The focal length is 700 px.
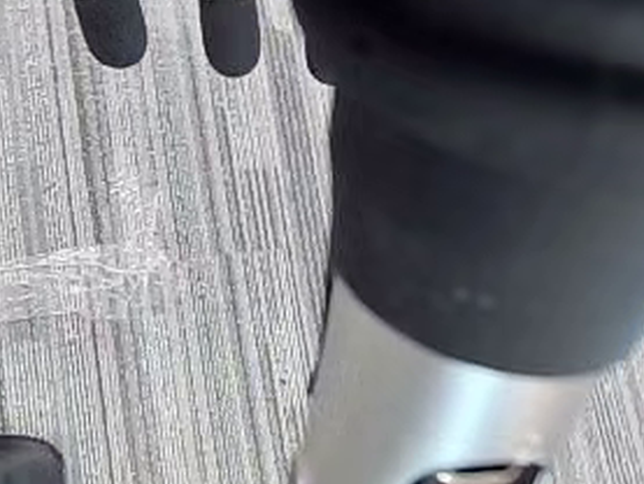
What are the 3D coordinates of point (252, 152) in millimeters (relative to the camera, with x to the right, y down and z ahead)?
(-65, -83, 641)

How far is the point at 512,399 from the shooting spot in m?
0.072

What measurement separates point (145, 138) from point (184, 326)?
0.166m

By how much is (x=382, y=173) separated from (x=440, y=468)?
36mm

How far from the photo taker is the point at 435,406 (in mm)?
73

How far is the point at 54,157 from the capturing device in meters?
0.574

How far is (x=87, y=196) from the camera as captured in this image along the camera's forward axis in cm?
58.0

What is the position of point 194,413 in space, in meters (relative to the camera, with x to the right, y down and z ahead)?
(-0.107, 0.141, 0.594)

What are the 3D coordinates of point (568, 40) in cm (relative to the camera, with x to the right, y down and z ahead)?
(1.7, -1.4, 4.8)

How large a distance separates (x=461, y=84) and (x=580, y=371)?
0.035m

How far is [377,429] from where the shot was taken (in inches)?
3.08

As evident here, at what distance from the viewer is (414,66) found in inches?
2.06

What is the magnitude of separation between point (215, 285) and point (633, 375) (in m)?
0.483

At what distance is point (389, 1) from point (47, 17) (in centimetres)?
61.0

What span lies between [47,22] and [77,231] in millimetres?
182

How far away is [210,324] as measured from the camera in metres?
0.608

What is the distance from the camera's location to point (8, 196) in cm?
55.8

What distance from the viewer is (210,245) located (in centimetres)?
61.6
